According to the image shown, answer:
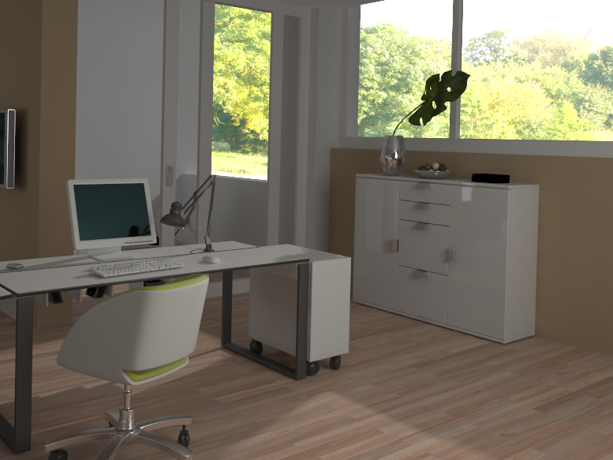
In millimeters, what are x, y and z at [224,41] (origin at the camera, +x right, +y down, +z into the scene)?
(-709, -1621, 5868)

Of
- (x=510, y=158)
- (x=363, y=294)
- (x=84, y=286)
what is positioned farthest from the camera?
(x=363, y=294)

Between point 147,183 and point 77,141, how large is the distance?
436cm

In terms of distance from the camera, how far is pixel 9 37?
17.6 feet

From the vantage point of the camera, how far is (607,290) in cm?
461

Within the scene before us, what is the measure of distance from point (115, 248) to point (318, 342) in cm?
128

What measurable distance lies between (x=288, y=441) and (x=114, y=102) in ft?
19.4

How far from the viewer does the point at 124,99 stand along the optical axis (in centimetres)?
827

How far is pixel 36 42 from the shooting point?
4.88 meters

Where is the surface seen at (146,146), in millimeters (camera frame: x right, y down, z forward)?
(-1968, -1029, 8527)

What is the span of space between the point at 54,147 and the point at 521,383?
3.48 metres

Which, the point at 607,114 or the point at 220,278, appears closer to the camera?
the point at 607,114

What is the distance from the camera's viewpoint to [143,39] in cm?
831

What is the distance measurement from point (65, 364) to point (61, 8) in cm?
298

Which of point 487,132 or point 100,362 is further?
point 487,132

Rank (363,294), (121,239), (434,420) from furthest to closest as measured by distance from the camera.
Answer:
(363,294) > (121,239) > (434,420)

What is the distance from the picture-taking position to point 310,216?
6.65 metres

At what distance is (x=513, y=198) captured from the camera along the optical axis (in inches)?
187

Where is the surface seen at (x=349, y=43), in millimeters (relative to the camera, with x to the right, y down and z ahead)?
(415, -1787, 6500)

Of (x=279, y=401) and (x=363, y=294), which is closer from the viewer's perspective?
(x=279, y=401)

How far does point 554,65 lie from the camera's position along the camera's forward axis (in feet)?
16.0

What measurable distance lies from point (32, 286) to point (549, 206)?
343 cm

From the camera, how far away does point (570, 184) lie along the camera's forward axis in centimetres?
474
